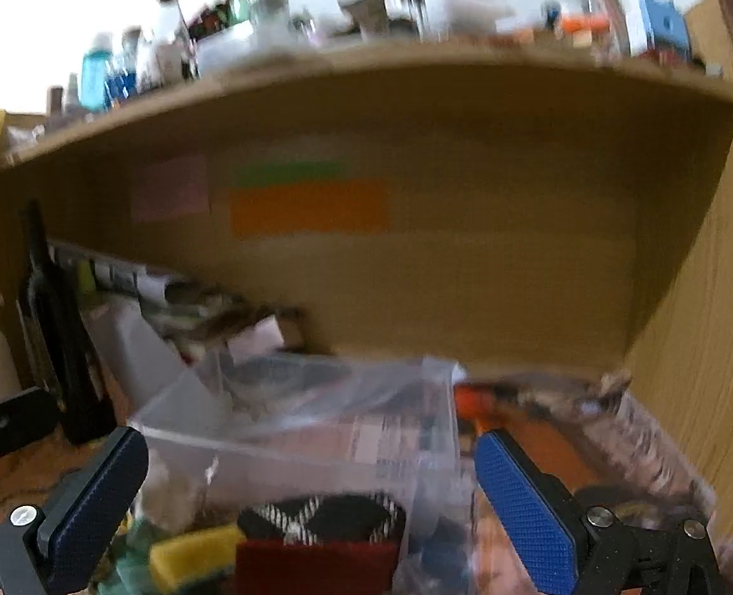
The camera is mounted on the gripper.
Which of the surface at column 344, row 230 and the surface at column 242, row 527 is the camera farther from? The surface at column 344, row 230.
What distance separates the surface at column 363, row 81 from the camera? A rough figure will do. About 25 cm.
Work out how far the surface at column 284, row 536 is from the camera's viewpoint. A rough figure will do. About 20 cm.
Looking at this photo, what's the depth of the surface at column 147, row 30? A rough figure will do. About 27 cm.
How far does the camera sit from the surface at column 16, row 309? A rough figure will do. About 36 cm.
